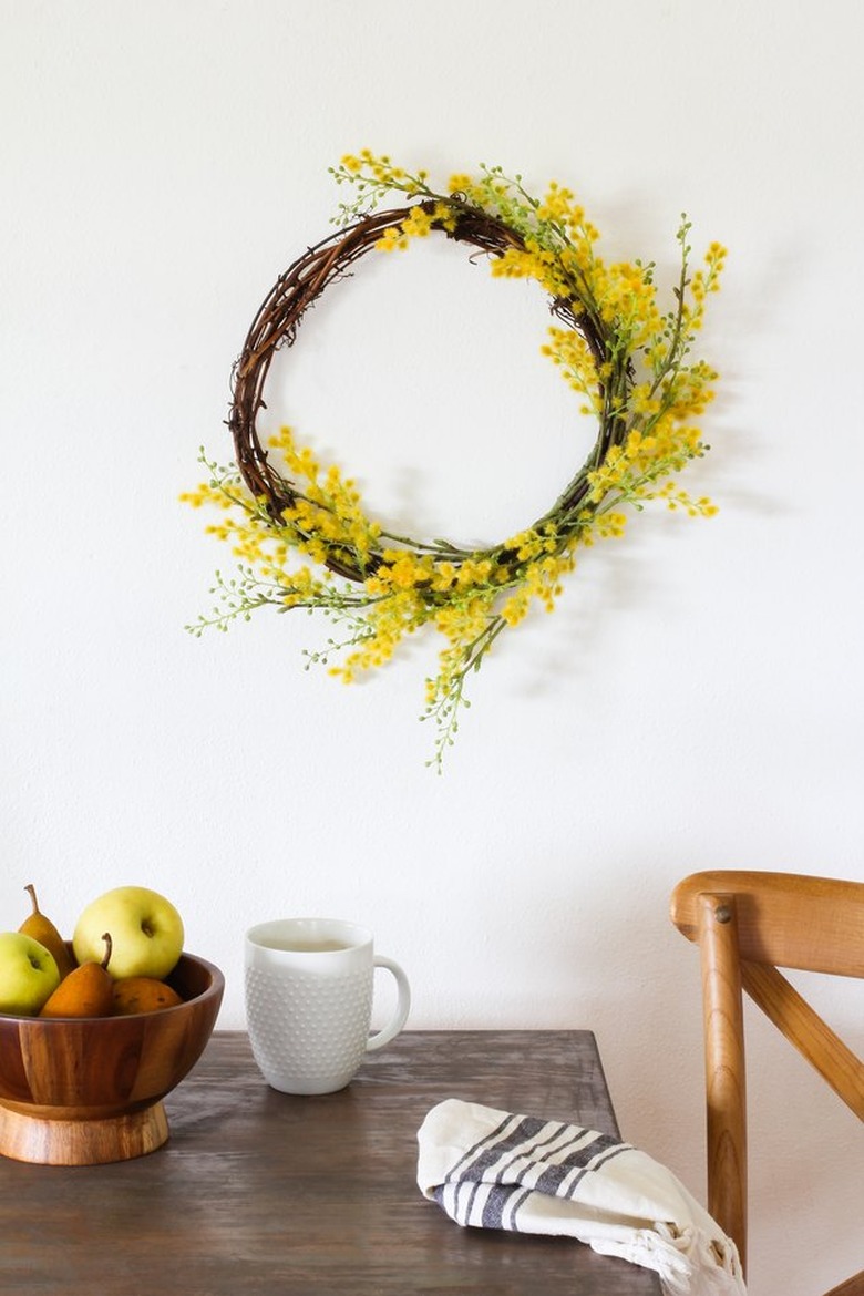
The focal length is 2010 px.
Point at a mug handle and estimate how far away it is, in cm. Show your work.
Location: (400, 1006)
Edge pixels: (382, 1047), (397, 963)
Apparent size = sqrt((397 - 382)^2 + (1047 - 963)^2) = 85 px
Physical size ≈ 5.8 cm
Depth = focal length * physical size / apparent size = 2010 * 5.8 / 85 = 137.2 cm
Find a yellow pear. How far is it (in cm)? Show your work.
Location: (47, 935)
Edge pixels: (24, 886), (68, 975)
Apparent size = sqrt((68 - 24)^2 + (975 - 886)^2) = 99 px
Physical size ≈ 6.1 cm
Depth = focal length * physical size / apparent size = 2010 * 6.1 / 99 = 123.8 cm
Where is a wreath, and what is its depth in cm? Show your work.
Location: (441, 576)
Edge pixels: (197, 633), (685, 218)
Apparent size = sqrt((685 - 197)^2 + (633 - 218)^2) = 641 px
Physical size ≈ 45.9 cm
Depth = focal length * physical size / apparent size = 2010 * 45.9 / 641 = 143.9 cm
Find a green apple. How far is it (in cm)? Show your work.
Location: (131, 932)
Edge pixels: (75, 925), (182, 938)
Apparent size = sqrt((182 - 75)^2 + (938 - 925)^2) = 108 px
Physical size ≈ 6.6 cm
Depth = focal length * physical size / apparent size = 2010 * 6.6 / 108 = 122.8 cm
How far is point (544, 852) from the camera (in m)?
1.489
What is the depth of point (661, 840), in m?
1.490
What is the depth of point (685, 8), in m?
1.446
